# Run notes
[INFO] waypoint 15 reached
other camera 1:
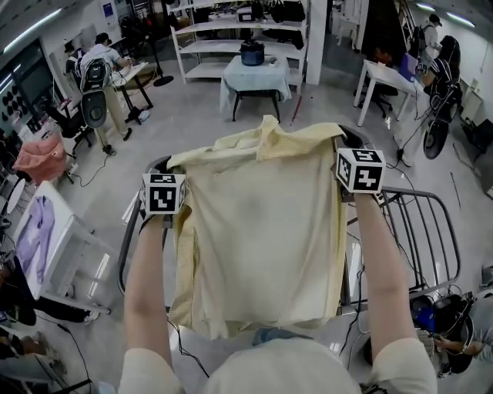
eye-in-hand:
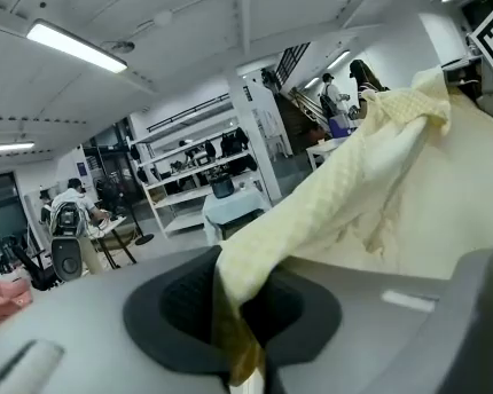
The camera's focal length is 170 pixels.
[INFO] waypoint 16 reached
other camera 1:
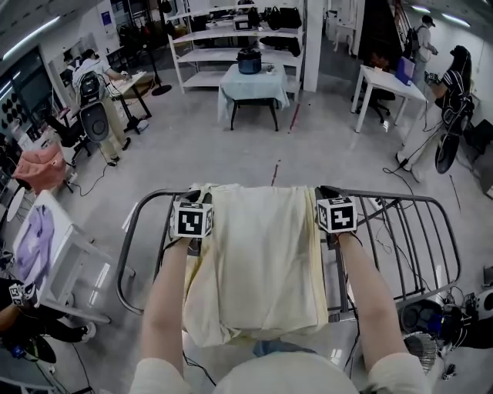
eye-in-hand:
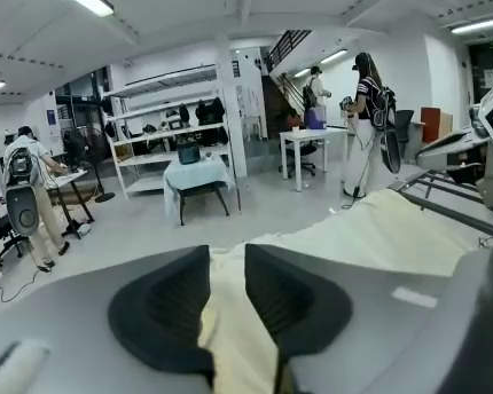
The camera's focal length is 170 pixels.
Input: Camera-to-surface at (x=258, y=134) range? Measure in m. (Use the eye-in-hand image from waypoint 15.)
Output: 2.90
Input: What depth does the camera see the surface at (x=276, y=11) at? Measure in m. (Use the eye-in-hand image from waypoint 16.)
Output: 1.90
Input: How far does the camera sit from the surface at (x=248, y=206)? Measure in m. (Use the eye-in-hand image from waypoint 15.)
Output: 1.79
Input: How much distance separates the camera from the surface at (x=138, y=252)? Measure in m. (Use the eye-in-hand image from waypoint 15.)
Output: 2.72
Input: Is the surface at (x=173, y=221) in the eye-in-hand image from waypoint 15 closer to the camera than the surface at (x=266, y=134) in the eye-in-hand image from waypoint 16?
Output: yes
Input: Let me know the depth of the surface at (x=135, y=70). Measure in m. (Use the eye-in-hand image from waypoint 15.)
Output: 1.89
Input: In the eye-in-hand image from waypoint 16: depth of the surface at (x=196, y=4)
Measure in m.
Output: 1.45
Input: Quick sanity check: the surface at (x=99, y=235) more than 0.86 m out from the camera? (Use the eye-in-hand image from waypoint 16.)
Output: yes
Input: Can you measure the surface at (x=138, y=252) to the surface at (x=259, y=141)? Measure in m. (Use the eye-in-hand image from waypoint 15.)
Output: 2.93
